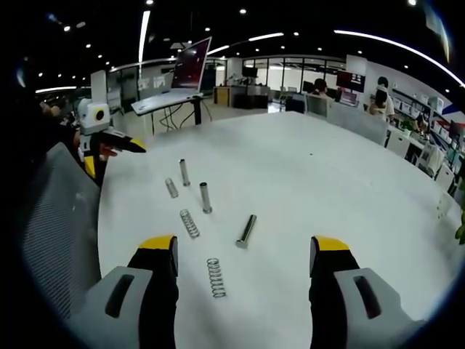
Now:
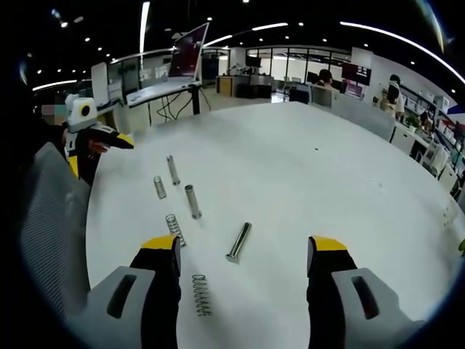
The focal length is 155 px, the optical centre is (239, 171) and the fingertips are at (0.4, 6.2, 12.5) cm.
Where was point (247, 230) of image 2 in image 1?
[253, 221]
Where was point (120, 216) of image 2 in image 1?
[134, 214]
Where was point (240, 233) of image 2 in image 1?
[247, 224]
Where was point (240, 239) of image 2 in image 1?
[247, 228]
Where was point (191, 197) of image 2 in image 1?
[204, 193]
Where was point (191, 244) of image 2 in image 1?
[204, 234]
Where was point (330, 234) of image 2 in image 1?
[330, 233]
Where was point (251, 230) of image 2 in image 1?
[256, 221]
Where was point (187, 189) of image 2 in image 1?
[202, 185]
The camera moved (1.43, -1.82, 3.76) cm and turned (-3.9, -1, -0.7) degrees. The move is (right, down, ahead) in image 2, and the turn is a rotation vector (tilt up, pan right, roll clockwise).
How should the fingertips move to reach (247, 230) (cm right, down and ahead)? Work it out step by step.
In image 1: (253, 221)
Lens distortion: too large to triangulate
Depth ≈ 19.7 cm
Right of the camera ≈ 1.2 cm
Down from the camera ≈ 8.0 cm
From the fingertips = (right, down, depth) − fingertips = (1.2, 8.0, 19.7) − (0.4, 6.2, 12.5) = (0.8, 1.8, 7.2) cm
Between the fingers? no
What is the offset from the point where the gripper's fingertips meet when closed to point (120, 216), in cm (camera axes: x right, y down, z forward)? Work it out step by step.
In image 1: (134, 214)
Lens distortion: too large to triangulate
Depth ≈ 20.4 cm
Right of the camera ≈ -20.7 cm
Down from the camera ≈ 7.9 cm
From the fingertips = (right, down, depth) − fingertips = (-20.7, 7.9, 20.4) − (0.4, 6.2, 12.5) = (-21.1, 1.7, 7.9) cm
Between the fingers? no
